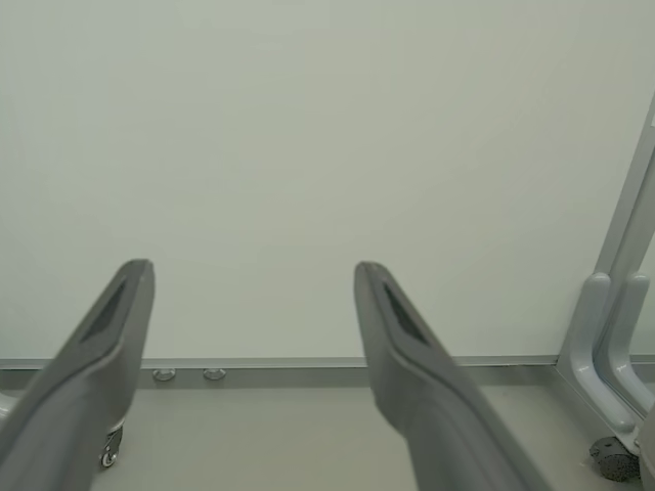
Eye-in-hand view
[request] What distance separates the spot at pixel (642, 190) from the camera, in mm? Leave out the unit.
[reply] 781
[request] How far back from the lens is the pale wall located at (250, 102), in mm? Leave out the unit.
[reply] 608
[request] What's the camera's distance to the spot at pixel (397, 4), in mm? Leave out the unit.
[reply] 598
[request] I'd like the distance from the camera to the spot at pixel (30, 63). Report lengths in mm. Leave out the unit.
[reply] 529
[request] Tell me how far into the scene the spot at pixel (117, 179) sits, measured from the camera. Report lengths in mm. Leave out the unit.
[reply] 610
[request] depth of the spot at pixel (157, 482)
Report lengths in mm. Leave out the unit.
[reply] 633
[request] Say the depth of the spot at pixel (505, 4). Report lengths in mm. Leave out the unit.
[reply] 625
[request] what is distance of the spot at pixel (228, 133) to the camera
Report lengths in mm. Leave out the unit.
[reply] 618
